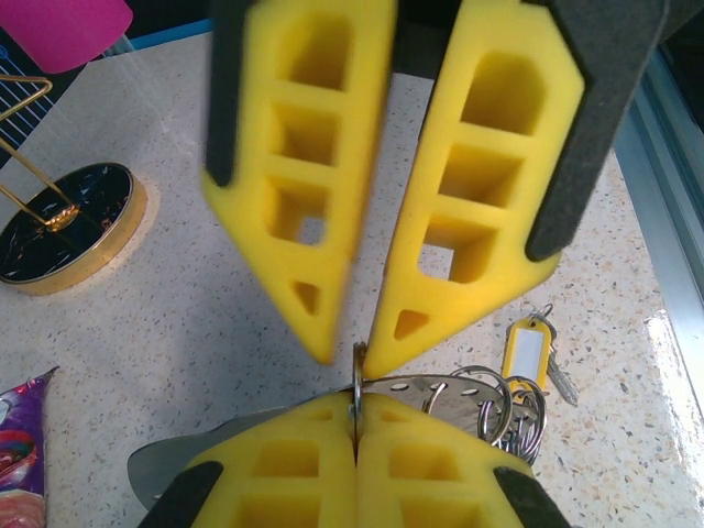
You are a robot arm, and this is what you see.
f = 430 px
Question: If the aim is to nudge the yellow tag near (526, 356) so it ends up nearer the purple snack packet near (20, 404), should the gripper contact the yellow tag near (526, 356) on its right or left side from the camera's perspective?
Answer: right

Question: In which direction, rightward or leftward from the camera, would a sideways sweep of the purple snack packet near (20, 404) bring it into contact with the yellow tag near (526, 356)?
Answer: rightward

